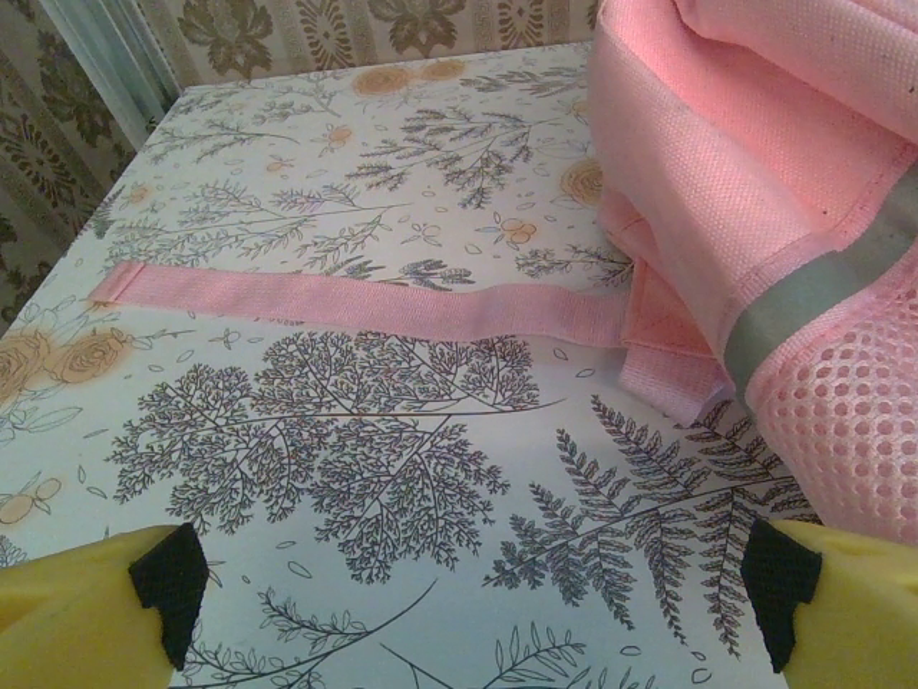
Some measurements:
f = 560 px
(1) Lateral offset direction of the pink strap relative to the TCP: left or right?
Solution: Left
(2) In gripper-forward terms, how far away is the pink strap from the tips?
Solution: 0.148 m
